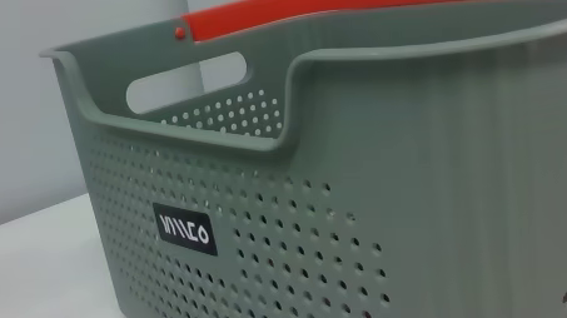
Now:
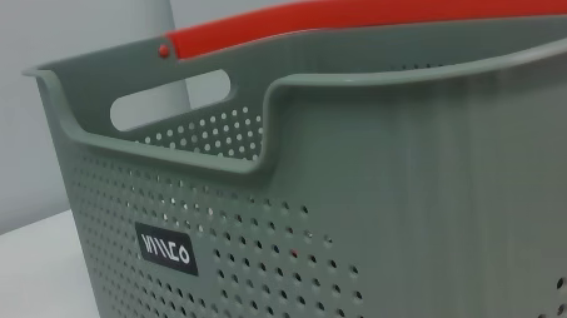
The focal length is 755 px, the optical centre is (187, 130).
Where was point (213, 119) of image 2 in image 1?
[229, 102]
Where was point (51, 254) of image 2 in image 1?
[67, 238]
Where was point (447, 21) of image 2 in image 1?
[468, 1]
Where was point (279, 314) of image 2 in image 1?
[300, 293]
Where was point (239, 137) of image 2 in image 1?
[255, 119]
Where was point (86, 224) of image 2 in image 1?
[104, 206]
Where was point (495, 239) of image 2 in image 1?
[522, 215]
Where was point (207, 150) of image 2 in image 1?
[223, 133]
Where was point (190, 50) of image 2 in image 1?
[206, 32]
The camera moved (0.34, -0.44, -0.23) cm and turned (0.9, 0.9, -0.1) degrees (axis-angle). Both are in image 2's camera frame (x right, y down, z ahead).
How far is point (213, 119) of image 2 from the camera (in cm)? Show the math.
Same point in image 1: (229, 102)
Lens distortion: small
Without the rotation = (229, 102) rotated by (-0.9, -0.9, 0.1) degrees = (217, 114)
Disparity in y = 114 - 119 = -5 px, too small to triangulate
Estimated depth ≈ 60.0 cm
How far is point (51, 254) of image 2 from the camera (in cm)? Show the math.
Same point in image 1: (67, 238)
Lens distortion: small
Without the rotation = (67, 238) rotated by (-0.9, -0.9, 0.1) degrees = (54, 250)
Disparity in y = 250 - 254 = -4 px, too small to triangulate
Estimated depth ≈ 72.6 cm
